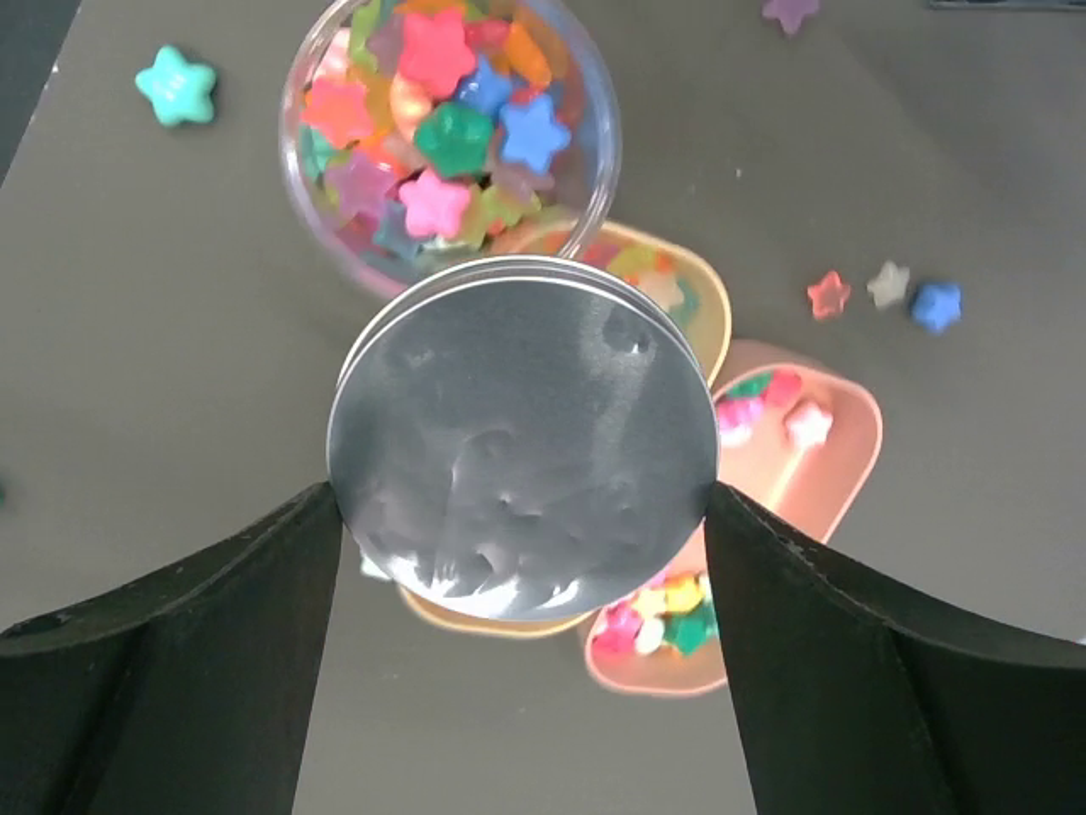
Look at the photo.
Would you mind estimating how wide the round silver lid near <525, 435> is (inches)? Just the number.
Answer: 3
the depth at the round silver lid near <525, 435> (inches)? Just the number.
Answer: 6
